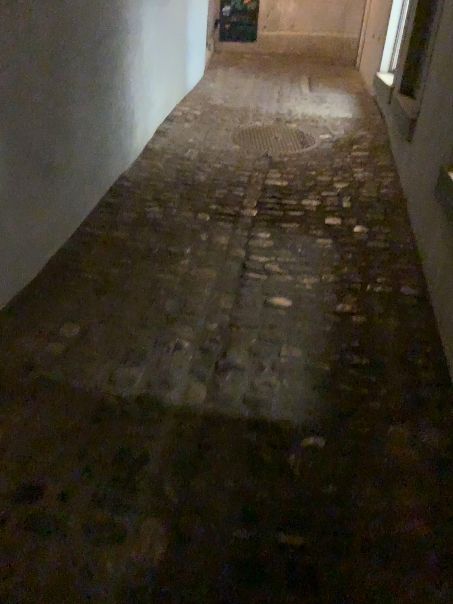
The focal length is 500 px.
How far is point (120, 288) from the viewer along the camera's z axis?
82.8 inches

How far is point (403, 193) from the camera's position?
2934 millimetres

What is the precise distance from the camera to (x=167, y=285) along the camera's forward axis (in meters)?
2.14

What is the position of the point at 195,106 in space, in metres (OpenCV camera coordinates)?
(-0.29, -1.84, 4.86)

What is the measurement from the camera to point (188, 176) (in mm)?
3219

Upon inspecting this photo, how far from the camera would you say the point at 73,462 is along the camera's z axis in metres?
1.38

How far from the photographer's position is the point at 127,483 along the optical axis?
133 cm

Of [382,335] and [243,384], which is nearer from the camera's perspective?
[243,384]

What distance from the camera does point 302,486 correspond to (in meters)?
1.35

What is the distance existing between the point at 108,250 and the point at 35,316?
22.4 inches

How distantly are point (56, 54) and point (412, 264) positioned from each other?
6.02 ft

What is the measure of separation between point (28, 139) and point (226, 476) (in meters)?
1.47

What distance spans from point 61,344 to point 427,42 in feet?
8.40

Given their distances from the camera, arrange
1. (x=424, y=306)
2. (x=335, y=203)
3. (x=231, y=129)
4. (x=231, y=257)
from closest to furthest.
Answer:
(x=424, y=306) < (x=231, y=257) < (x=335, y=203) < (x=231, y=129)

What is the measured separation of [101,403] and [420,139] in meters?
2.17

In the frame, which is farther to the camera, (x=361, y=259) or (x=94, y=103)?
(x=94, y=103)

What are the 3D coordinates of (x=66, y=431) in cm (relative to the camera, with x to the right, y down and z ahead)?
(-47, 40, 146)

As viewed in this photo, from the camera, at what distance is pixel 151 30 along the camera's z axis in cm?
371

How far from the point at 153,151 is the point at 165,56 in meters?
1.14

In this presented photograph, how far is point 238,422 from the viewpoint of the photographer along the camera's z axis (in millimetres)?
1536

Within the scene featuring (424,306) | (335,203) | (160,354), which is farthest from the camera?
(335,203)

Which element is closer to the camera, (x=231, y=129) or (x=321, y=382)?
(x=321, y=382)

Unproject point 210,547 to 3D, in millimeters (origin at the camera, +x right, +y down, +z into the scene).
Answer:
(-38, 614, 1217)
